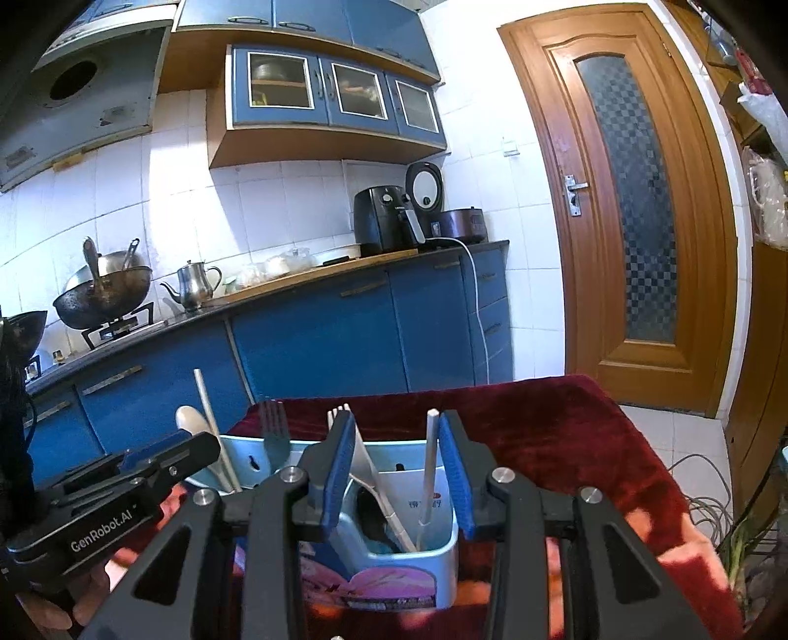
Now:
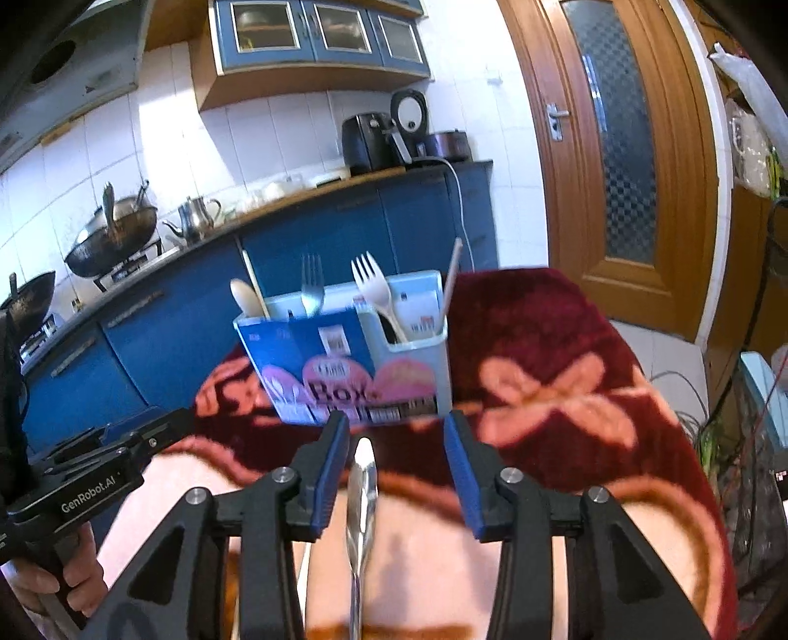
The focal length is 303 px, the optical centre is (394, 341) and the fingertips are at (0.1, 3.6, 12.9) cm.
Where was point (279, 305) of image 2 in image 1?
[238, 447]
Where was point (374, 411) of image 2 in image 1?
[351, 601]
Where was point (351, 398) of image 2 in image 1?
[321, 589]
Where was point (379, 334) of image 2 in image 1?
[357, 543]
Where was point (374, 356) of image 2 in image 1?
[348, 565]
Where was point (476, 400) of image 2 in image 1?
[487, 581]
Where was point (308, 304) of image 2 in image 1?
[271, 455]
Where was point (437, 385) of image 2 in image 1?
[437, 588]
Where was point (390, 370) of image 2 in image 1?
[373, 576]
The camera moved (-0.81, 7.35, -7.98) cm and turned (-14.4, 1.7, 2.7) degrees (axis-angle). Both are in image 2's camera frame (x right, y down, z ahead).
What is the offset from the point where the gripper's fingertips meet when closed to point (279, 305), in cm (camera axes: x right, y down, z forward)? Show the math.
In image 1: (238, 447)
Lens distortion: too large to triangulate
Depth: about 29.9 cm
Right of the camera: about -12.1 cm
Down from the camera: about -3.8 cm
Offset = (right, down, depth) - fingertips = (-12.1, -3.8, 29.9) - (0.1, 3.6, 12.9) = (-12.2, -7.4, 17.0) cm
If I closed now, would that point be between the fingertips? no
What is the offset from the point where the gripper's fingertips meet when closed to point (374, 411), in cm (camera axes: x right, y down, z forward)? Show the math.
In image 1: (351, 601)
Lens distortion: too large to triangulate
Depth: about 26.6 cm
Right of the camera: about -1.9 cm
Down from the camera: about 6.3 cm
Offset = (right, down, depth) - fingertips = (-1.9, 6.3, 26.6) - (0.1, 3.6, 12.9) = (-2.0, 2.7, 13.7) cm
If I closed now, would that point be between the fingertips? no
